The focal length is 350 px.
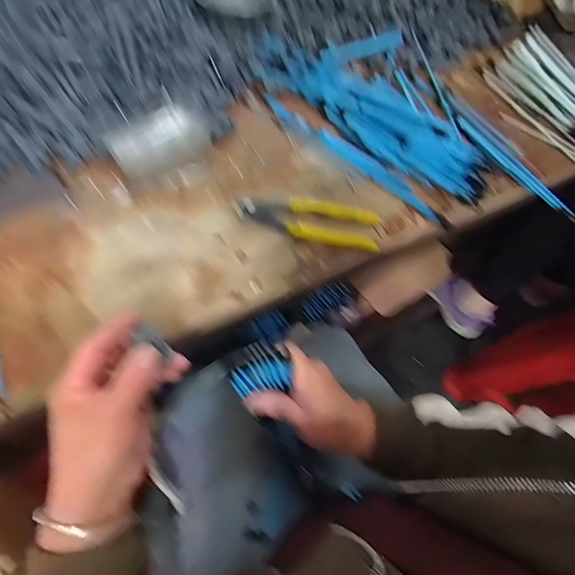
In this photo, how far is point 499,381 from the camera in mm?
988

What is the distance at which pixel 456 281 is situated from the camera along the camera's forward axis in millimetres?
1008

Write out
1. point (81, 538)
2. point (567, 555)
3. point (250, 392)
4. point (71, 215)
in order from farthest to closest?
point (71, 215)
point (250, 392)
point (81, 538)
point (567, 555)

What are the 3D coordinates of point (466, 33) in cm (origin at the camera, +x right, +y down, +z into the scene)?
(30.4, -43.2, 58.9)

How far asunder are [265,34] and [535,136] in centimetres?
43.5

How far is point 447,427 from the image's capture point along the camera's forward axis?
0.324 metres

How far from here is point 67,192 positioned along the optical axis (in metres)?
0.418

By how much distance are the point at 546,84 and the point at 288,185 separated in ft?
1.302

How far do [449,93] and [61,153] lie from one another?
1.787ft

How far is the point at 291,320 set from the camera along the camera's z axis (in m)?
0.906

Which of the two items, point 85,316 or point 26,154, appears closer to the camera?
point 85,316

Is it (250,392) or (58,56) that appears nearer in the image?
(250,392)

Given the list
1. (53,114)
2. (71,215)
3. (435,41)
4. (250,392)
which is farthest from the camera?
(435,41)

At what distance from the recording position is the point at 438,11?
608 mm

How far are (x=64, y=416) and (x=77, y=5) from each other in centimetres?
54.9

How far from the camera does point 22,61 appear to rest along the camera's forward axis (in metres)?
0.453

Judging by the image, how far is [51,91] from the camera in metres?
0.452

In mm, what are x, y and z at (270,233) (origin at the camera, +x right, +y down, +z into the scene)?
(-20, -63, 403)

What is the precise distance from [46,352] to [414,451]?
1.151 ft

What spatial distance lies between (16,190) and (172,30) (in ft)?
1.049

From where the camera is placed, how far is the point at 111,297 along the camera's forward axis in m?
0.358

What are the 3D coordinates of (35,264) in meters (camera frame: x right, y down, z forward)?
(-0.268, -0.025, 0.369)
